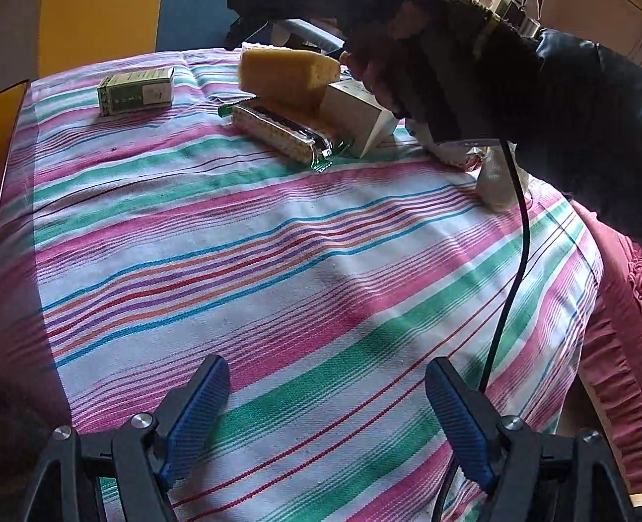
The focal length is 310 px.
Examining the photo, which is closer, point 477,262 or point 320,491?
point 320,491

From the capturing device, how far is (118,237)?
136 millimetres

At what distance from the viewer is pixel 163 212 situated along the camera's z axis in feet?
0.507

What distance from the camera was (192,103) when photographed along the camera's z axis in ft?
0.776

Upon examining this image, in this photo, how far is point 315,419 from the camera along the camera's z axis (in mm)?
109

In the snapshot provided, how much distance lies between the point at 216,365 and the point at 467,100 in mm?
161

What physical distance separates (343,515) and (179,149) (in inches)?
9.27

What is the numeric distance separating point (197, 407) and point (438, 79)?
0.578ft

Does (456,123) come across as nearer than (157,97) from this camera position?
Yes

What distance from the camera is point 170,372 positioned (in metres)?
0.105

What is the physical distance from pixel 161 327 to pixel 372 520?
0.392ft

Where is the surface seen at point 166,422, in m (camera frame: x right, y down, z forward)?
(-0.044, 0.045, 0.070)

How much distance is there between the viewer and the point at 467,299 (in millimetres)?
175

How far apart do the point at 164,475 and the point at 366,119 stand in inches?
9.69

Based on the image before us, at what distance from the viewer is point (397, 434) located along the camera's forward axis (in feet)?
0.369

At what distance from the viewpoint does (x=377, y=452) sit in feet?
0.348

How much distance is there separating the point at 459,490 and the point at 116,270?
0.645 feet

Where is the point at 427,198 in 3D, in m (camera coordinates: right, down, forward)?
(0.087, -0.052, 0.237)

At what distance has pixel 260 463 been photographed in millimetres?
93

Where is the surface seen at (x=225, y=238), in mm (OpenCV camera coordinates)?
(-51, -12, 155)

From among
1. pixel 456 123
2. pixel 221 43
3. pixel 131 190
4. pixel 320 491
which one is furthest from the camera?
pixel 221 43

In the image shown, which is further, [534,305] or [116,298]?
[534,305]

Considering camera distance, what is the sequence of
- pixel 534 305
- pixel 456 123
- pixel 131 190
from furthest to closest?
pixel 534 305, pixel 131 190, pixel 456 123
